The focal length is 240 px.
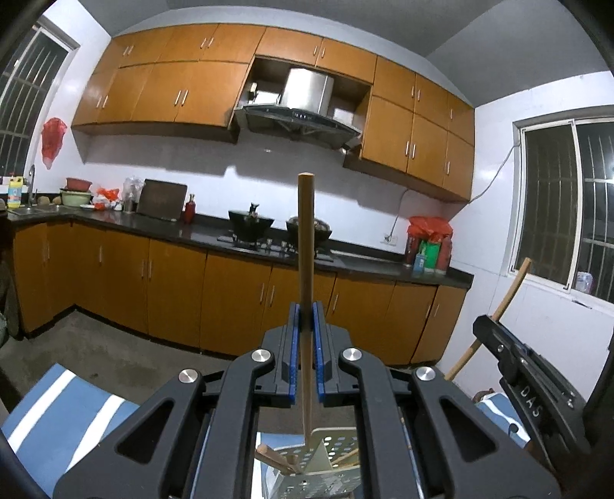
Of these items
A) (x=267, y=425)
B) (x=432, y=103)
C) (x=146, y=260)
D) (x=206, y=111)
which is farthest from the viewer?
(x=432, y=103)

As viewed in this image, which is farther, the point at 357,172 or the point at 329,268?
the point at 357,172

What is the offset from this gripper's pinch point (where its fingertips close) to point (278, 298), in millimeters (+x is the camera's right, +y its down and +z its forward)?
(-159, 254, 1226)

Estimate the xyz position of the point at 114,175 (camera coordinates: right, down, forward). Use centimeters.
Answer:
(-172.9, -66.8, 153.7)

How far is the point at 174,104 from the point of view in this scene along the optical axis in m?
1.235

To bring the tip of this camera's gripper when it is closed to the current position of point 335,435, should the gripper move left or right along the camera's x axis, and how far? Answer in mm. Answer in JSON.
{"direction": "right", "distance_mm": 37}

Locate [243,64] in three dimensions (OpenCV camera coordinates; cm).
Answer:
(-44.2, -130.9, 126.0)

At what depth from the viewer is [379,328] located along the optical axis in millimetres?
1502

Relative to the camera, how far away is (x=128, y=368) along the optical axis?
946 millimetres

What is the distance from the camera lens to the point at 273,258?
1.311m

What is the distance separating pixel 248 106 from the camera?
1265 mm

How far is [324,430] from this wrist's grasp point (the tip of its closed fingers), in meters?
0.210

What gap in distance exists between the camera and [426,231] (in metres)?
1.836

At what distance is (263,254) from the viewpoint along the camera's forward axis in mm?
1299

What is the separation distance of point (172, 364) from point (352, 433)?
1.371 meters

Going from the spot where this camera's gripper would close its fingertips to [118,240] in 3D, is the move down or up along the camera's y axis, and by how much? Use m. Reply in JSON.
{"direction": "up", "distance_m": 0.087}

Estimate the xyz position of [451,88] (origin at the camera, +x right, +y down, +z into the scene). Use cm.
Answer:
(136.7, -150.8, 152.5)

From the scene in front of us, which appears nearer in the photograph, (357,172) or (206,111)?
(206,111)

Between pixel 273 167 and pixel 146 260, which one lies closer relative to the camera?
pixel 146 260

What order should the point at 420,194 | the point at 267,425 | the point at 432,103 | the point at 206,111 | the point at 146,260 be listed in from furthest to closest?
the point at 420,194
the point at 432,103
the point at 206,111
the point at 146,260
the point at 267,425

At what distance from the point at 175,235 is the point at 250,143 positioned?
958 millimetres

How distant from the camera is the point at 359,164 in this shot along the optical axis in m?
1.680

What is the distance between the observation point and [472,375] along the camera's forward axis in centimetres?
129.5

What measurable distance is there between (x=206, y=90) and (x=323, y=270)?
1.461 m

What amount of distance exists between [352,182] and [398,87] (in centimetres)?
92.3

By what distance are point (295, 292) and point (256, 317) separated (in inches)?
11.02

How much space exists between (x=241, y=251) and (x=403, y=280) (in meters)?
1.041
